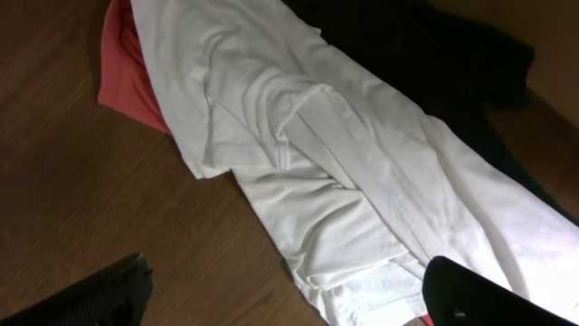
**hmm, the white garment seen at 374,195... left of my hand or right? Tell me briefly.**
Pretty sure it's right.

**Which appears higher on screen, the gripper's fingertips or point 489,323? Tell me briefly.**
The gripper's fingertips are higher in the picture.

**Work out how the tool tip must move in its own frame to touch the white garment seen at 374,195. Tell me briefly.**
Shift 8.3 cm right, 7.3 cm down and 16.9 cm forward.

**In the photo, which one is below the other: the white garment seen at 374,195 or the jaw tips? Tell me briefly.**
The jaw tips appear below the white garment seen at 374,195 in the photo.

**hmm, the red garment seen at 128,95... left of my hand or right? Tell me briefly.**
Pretty sure it's left.

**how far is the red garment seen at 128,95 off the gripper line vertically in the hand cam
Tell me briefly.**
Just 1.1 cm up.

